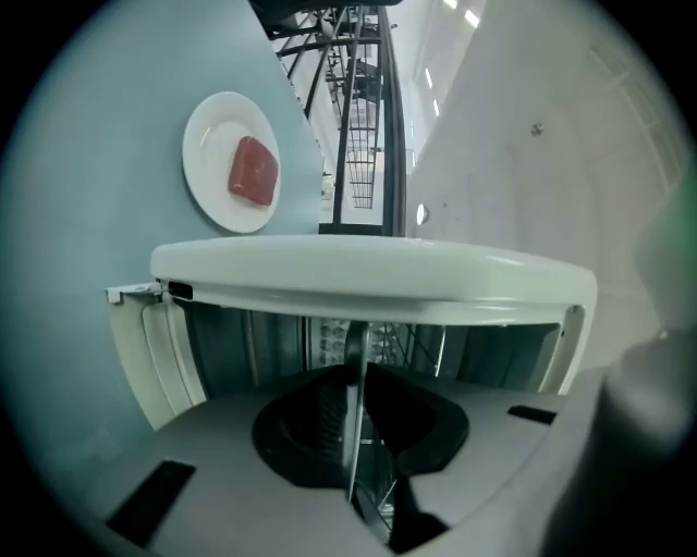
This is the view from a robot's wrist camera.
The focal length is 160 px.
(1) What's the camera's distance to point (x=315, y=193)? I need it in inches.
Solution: 14.9
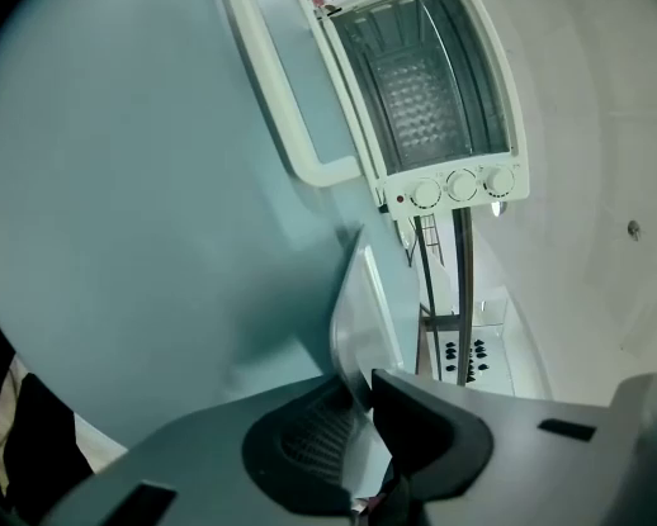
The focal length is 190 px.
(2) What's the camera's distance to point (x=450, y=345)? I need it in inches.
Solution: 140.0
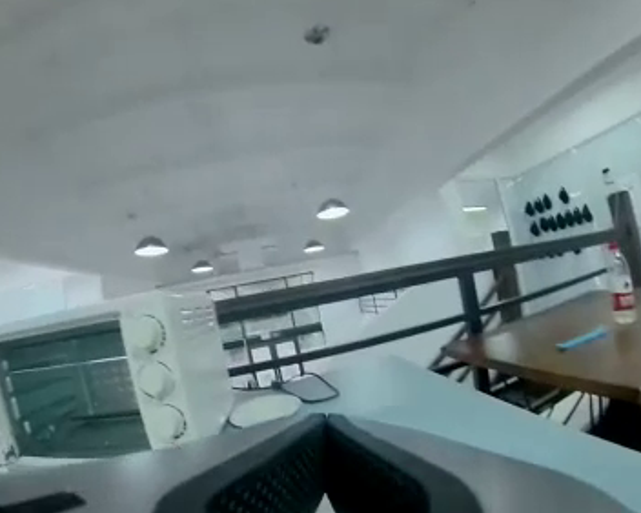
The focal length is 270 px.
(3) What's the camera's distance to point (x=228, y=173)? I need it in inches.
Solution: 164.0
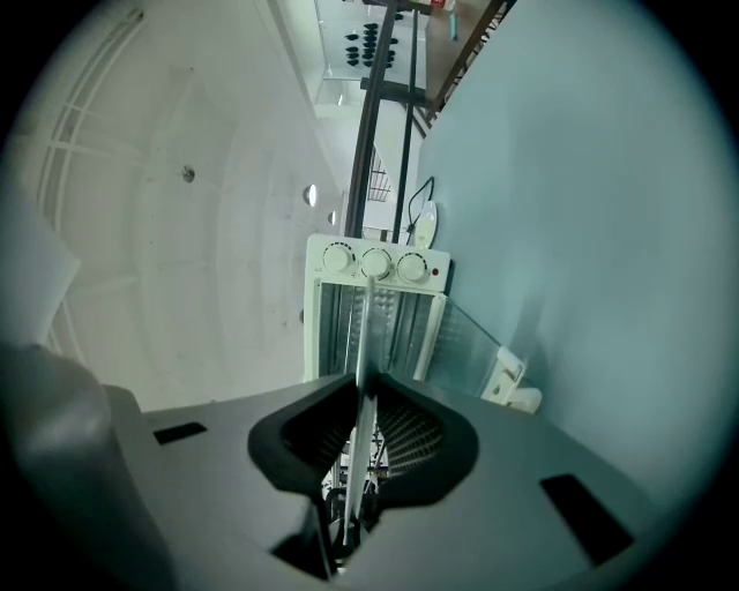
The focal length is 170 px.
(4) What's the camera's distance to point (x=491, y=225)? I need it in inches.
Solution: 8.3
